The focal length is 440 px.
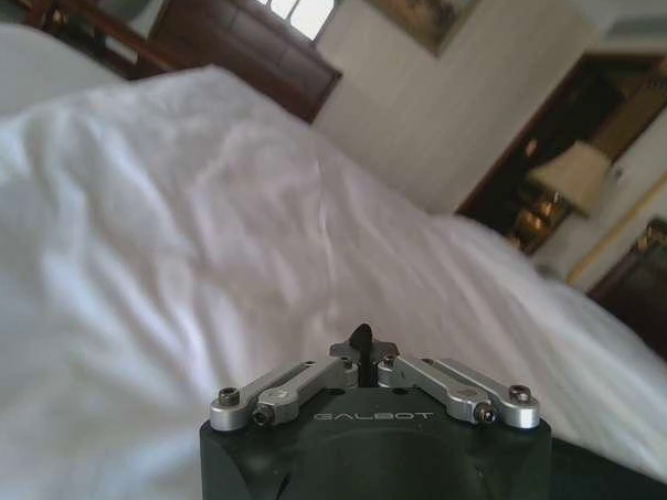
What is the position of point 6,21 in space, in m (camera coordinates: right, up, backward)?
(-1.780, 1.244, -2.375)

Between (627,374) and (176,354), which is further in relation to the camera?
(627,374)

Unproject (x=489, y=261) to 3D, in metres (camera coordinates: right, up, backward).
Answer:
(0.525, -0.037, -1.460)

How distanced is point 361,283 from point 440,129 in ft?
10.608

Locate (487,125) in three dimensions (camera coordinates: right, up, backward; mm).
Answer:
(1275, 1032, -3592)

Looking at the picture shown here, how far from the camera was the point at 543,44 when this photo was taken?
11.045 ft

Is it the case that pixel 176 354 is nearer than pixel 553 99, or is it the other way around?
pixel 176 354

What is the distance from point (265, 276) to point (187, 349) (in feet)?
0.561

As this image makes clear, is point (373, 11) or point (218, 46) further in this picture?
point (373, 11)

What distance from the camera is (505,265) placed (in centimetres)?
141.0

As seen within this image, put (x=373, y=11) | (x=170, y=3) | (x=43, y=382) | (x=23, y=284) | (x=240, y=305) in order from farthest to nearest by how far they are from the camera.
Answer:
(x=373, y=11)
(x=170, y=3)
(x=240, y=305)
(x=23, y=284)
(x=43, y=382)

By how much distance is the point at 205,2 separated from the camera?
2.646 metres

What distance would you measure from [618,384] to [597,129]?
8.282 feet

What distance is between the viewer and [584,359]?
100.8 centimetres

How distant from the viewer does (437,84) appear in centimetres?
341.9

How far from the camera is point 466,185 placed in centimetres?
379.5

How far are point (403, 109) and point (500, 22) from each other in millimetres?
951

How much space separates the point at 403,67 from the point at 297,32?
0.839 metres

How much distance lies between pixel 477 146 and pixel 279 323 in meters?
3.610

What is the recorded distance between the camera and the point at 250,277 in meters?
0.459

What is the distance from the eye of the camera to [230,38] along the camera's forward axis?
273.7 centimetres

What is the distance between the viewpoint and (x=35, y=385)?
0.235 meters

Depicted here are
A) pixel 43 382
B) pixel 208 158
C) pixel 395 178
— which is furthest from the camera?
pixel 395 178
